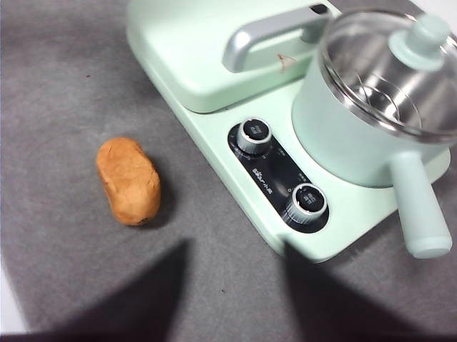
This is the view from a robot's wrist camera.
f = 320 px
What depth would a depth sensor at the camera report for the steamer?
28.4 centimeters
how long is the thing, the potato
9.1 centimeters
the depth at the potato?
30.1 centimeters
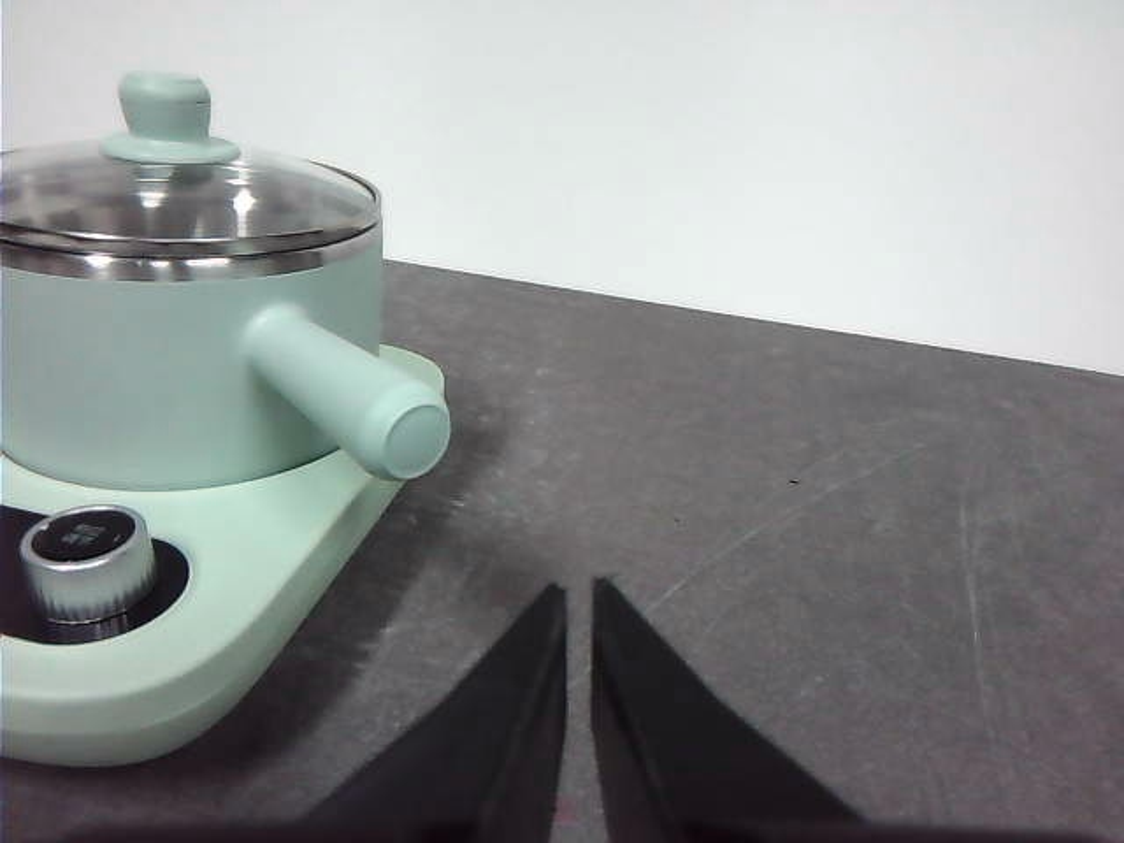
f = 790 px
What depth would a depth sensor at the camera report for the pot handle?
24.1 centimeters
